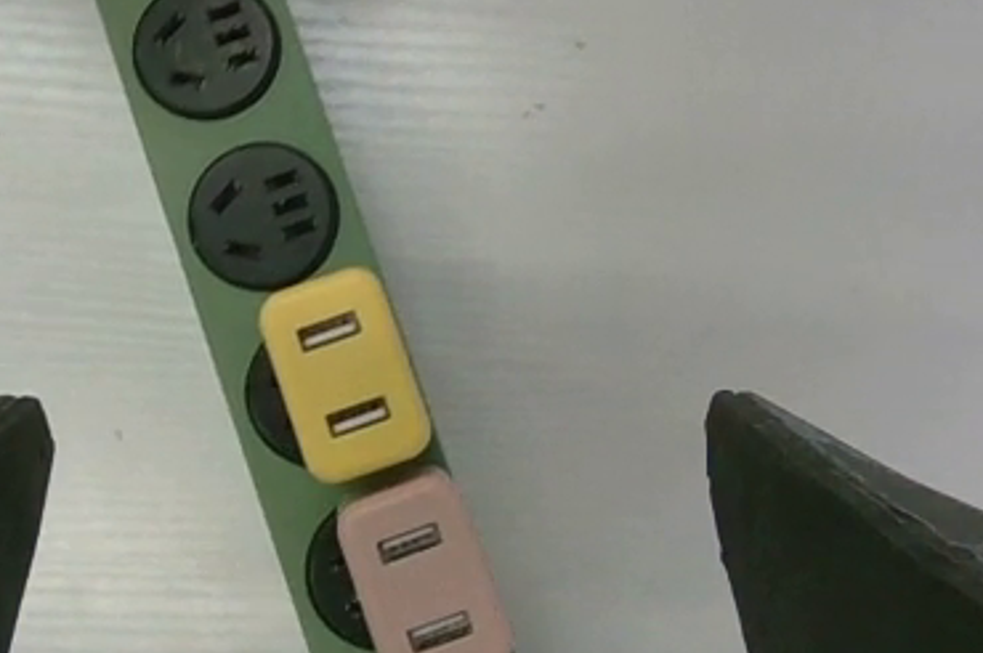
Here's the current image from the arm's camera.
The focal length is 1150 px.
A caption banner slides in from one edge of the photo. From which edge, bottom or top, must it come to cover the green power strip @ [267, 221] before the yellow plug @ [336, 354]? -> Top.
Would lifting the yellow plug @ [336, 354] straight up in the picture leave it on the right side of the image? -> No.
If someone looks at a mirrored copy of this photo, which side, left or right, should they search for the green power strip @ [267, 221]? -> Right.
